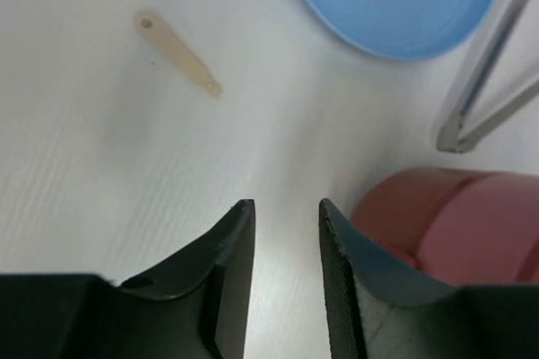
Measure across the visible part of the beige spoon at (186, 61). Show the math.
Real size ≈ 7.4 cm
Edges: (138, 13), (219, 94)
Size in pixels = √((219 − 138)² + (94 − 13)²) = 115 px
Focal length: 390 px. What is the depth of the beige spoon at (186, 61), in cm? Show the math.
Depth = focal length × real size ÷ size in pixels = 390 × 7.4 ÷ 115 = 25.1 cm
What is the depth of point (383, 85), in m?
0.321
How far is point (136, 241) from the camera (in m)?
0.265
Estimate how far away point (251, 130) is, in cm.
28.7
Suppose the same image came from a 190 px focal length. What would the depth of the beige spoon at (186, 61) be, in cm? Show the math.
Depth = focal length × real size ÷ size in pixels = 190 × 7.4 ÷ 115 = 12.2 cm
